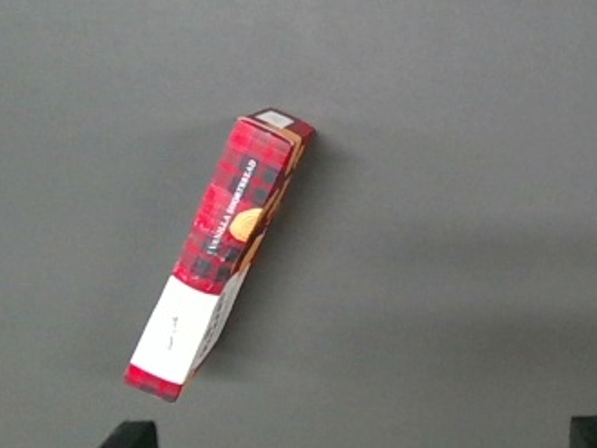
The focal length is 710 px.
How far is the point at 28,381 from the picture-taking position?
64.2cm

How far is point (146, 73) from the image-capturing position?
57.0cm

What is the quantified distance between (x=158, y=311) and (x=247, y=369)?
0.387ft

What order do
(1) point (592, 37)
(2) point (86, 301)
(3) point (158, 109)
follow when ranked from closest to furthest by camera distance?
1. (1) point (592, 37)
2. (3) point (158, 109)
3. (2) point (86, 301)

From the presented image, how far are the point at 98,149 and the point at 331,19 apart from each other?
0.695 ft

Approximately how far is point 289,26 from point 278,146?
4.66 inches

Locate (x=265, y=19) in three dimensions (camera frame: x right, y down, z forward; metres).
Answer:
(-0.024, -0.159, 0.549)

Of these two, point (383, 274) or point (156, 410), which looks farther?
point (156, 410)

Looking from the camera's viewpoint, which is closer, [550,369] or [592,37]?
[592,37]

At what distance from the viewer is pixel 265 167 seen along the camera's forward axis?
0.487 meters

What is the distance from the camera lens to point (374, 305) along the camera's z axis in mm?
586

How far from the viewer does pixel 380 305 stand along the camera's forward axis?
0.585 m

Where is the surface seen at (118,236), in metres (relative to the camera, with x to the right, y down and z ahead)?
(-0.143, 0.010, 0.602)

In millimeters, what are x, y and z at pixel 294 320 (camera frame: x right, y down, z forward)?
(-2, 80, 599)

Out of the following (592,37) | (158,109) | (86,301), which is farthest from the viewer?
(86,301)

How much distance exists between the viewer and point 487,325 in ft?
1.889

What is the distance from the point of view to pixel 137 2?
0.560 m

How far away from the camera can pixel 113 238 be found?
1.980ft

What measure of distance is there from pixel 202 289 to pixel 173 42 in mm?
195

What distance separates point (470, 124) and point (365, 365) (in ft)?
0.723

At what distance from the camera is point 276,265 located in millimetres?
592

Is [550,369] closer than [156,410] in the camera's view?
Yes

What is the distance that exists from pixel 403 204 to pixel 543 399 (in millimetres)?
209
